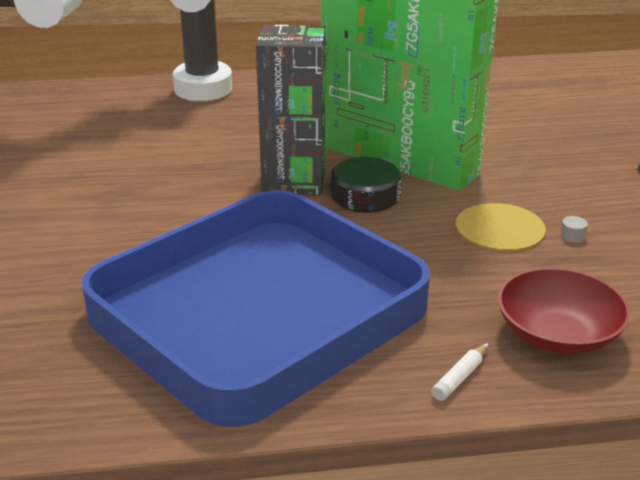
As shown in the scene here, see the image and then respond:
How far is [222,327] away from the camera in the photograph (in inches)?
35.61

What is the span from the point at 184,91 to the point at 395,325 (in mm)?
623

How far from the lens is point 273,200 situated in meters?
1.056

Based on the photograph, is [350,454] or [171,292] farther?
[171,292]

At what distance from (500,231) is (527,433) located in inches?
12.29

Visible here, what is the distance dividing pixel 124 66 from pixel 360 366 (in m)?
3.205

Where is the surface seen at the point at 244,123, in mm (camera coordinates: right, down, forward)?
(-106, -164, 1306)

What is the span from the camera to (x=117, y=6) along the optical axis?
4232 mm

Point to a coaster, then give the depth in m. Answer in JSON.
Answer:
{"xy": [500, 227], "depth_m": 1.060}

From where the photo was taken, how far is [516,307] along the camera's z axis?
91.7 centimetres

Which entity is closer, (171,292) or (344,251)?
(171,292)

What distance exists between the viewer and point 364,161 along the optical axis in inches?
44.55

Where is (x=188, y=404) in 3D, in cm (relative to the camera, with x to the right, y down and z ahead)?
(-11.5, 14.3, 80.9)

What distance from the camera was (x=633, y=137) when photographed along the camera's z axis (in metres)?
1.267

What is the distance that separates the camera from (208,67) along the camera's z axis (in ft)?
4.457

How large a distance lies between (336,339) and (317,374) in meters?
0.036

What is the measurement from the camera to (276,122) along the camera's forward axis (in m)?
1.083

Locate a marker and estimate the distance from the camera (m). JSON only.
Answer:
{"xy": [458, 373], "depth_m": 0.829}
